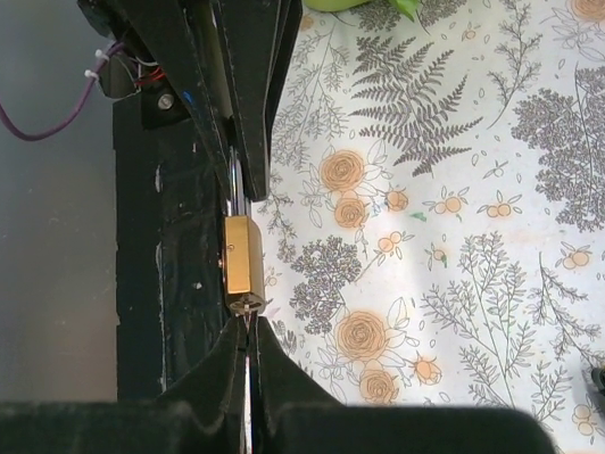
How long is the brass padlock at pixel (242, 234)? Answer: approximately 1.3 inches
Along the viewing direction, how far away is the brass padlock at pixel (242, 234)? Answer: approximately 5.5 inches
